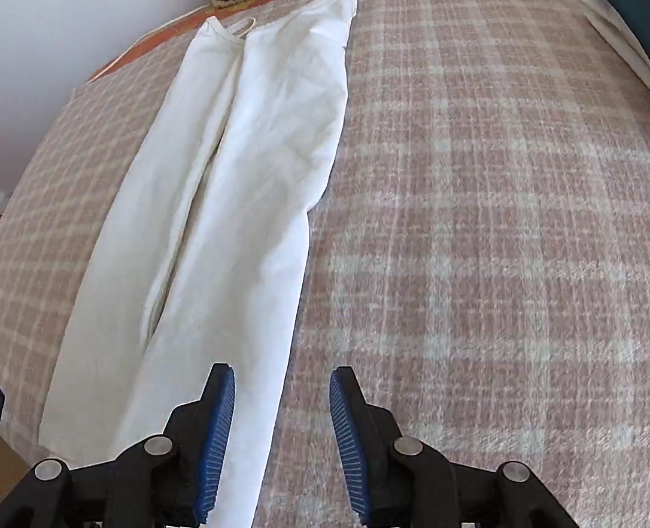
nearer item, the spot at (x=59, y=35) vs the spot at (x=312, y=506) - The spot at (x=312, y=506)
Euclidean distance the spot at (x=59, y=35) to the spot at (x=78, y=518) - 906 mm
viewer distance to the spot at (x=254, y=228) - 232 mm
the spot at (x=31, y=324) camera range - 291 mm
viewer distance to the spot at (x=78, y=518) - 53 mm
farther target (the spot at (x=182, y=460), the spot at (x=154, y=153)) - The spot at (x=154, y=153)
